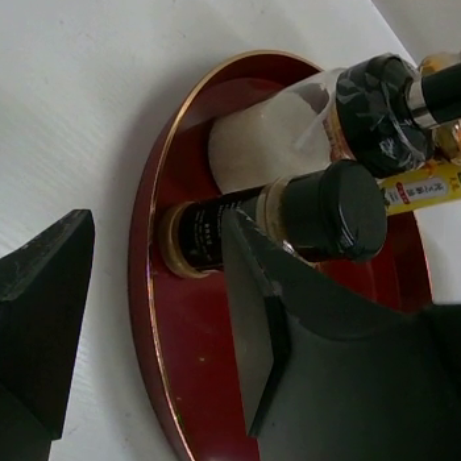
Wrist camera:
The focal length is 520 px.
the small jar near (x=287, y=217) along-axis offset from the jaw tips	1.2 in
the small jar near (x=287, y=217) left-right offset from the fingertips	Right by 2.0 in
